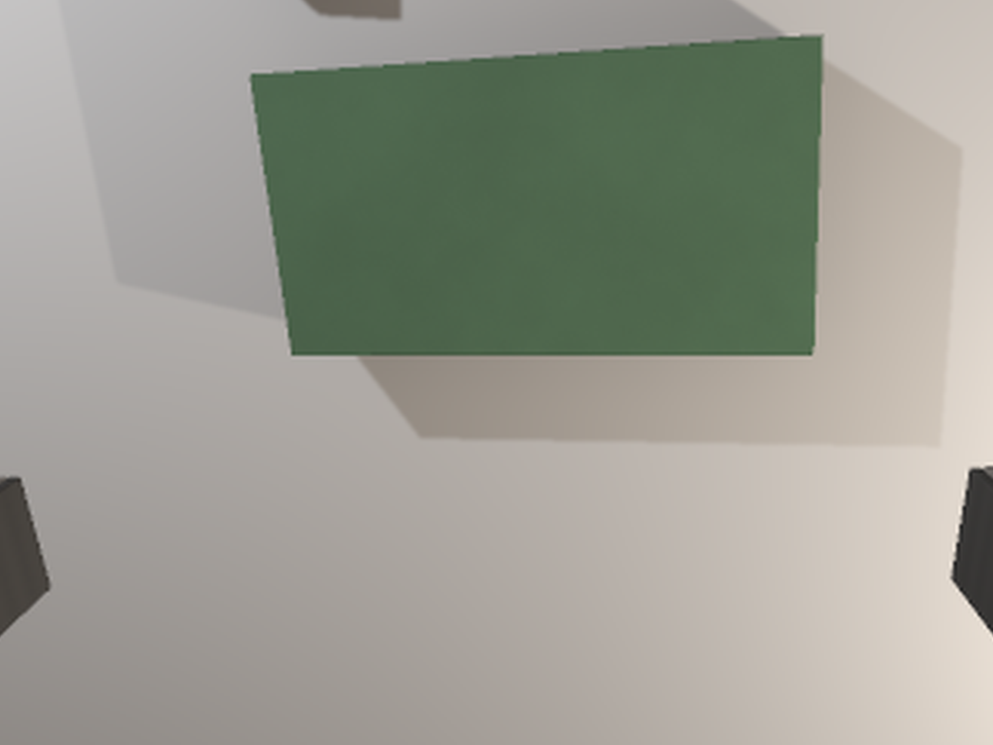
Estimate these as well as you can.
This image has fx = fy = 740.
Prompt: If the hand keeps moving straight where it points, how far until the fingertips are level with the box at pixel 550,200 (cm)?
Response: 25.0 centimetres.

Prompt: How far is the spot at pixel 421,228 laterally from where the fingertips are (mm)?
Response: 63 millimetres to the left, approximately.

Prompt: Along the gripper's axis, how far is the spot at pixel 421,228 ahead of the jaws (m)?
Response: About 0.258 metres.

